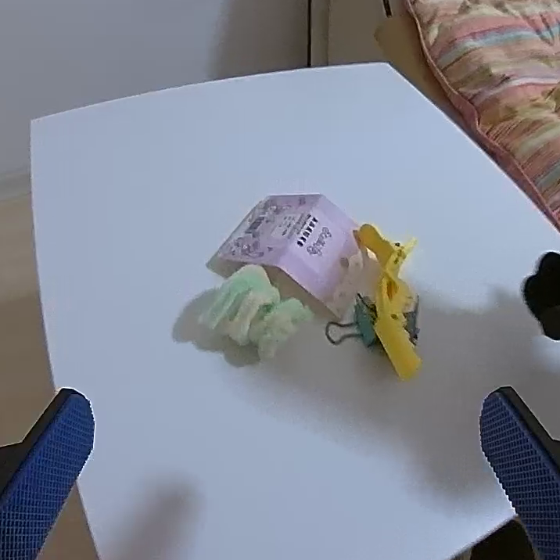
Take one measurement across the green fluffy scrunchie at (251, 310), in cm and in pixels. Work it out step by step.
Actual size ≈ 4.0 cm
Edges: (219, 286), (285, 342)
Size in the image = √((285 − 219)² + (342 − 286)²) = 87 px
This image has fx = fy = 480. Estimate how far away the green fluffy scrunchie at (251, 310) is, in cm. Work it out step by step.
Distance from the camera = focal length × actual size / size in the image = 480 × 4.0 / 87 = 22.1 cm
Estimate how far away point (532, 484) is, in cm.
8.1
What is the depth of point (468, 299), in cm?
27.2
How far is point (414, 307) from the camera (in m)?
0.252
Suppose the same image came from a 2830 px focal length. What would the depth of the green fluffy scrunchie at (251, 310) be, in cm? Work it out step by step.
Distance from the camera = focal length × actual size / size in the image = 2830 × 4.0 / 87 = 130.1 cm
